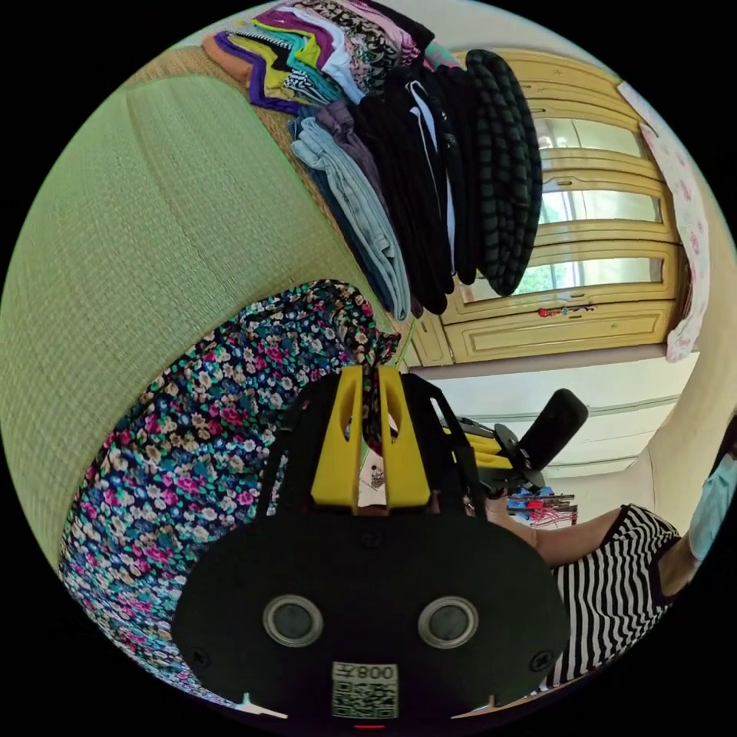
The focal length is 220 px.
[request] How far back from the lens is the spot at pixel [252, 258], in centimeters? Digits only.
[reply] 19.1
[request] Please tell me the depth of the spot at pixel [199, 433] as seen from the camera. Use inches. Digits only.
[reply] 5.5
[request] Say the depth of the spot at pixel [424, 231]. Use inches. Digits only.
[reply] 11.8
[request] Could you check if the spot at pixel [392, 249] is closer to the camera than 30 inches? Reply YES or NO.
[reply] YES
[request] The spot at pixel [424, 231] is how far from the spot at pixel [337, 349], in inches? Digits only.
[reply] 9.3
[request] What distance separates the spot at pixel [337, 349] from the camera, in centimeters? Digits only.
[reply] 27.4
